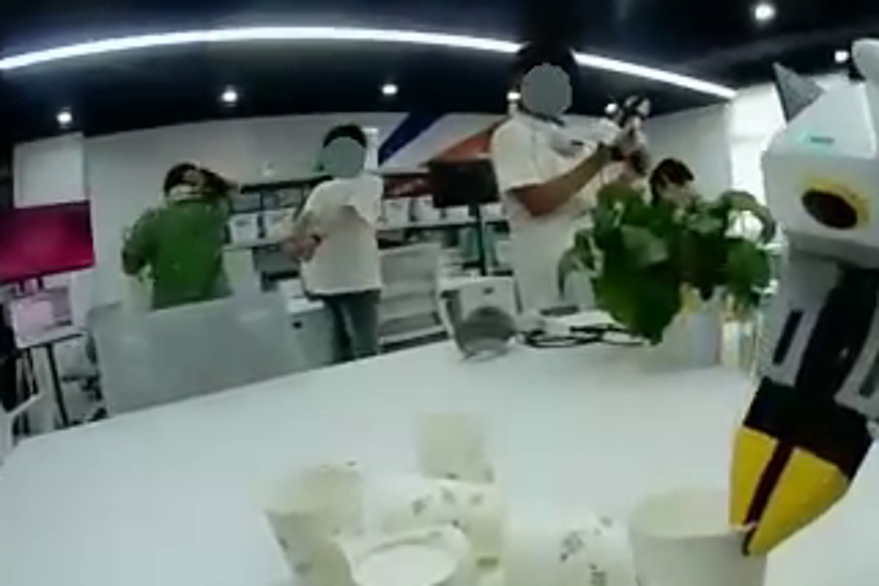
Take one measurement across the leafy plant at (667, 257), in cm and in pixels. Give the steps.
Actual span ≈ 21.7 cm
Endpoints: (661, 338), (671, 205)
Apparent span = √((671 - 661)² + (338 - 205)²) = 133 px
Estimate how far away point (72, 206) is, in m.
2.225
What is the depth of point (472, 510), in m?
0.396
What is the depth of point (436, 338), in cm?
343.2
